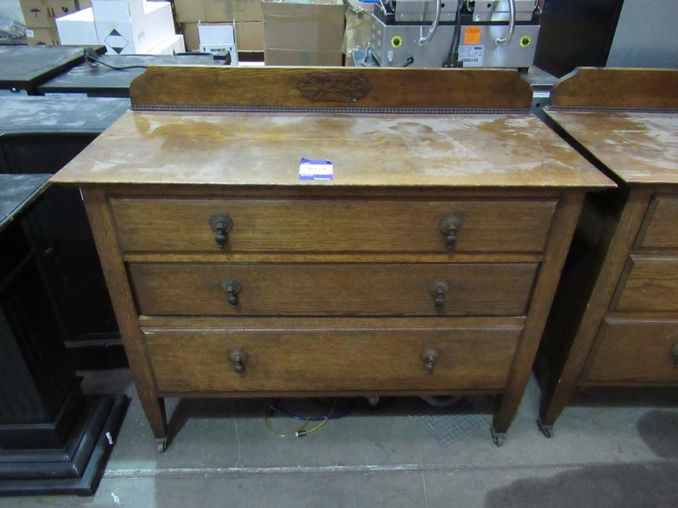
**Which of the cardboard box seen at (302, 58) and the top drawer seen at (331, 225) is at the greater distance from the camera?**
the cardboard box

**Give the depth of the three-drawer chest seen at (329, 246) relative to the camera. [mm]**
1343 mm

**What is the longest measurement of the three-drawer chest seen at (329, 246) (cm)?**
107.4 cm

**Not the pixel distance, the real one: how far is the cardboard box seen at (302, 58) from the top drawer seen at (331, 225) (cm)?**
189.7 cm

